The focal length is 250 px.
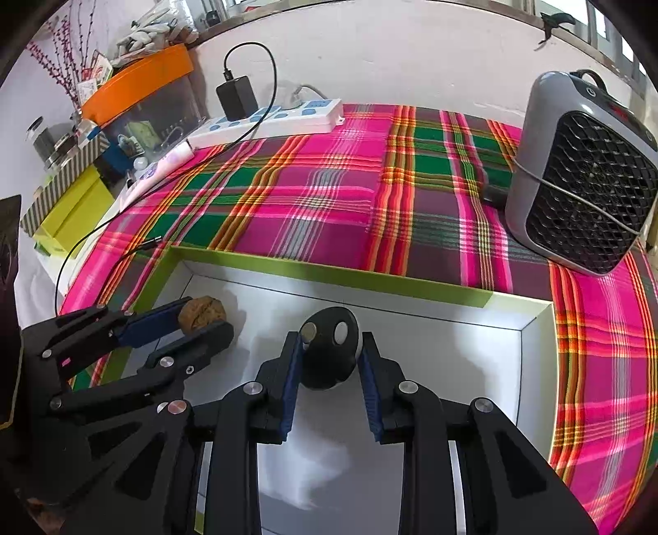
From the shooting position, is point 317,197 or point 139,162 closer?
point 317,197

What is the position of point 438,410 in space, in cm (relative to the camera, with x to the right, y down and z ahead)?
(3.4, 4.1, 6.5)

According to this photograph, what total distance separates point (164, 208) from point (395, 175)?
0.267 m

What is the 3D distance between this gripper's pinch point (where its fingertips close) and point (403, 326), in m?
0.042

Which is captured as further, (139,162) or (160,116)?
(139,162)

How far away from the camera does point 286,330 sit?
14.5 cm

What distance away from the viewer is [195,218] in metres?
0.227

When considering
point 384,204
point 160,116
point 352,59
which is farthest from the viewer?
point 160,116

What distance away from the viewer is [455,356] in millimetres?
118

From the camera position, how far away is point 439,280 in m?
0.148

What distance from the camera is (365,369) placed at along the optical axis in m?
0.095

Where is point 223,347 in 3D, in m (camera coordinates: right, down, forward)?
(-0.058, 0.040, 0.129)

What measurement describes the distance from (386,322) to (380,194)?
0.366 feet

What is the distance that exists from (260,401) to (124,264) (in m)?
0.256

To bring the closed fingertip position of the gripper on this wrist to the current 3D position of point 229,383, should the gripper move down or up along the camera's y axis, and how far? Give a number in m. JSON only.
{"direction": "down", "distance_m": 0.026}

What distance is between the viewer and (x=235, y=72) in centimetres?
36.7

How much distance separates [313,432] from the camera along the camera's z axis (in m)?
0.110

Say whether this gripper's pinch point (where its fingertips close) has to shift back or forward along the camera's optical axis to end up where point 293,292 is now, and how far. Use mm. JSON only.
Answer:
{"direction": "forward", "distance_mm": 26}

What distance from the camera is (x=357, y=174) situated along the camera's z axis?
220mm

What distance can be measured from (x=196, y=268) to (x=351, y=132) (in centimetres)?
23.7

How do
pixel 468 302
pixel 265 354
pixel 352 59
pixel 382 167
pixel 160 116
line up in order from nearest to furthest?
pixel 468 302, pixel 265 354, pixel 382 167, pixel 352 59, pixel 160 116

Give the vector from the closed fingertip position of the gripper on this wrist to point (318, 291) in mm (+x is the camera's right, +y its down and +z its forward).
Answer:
(-6, -27, 16)

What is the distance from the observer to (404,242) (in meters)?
0.168

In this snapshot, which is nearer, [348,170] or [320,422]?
[320,422]

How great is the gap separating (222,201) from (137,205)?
181 mm

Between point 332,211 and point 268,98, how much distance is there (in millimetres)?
395

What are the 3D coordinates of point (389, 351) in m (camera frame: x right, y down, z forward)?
(0.033, 0.040, 0.128)
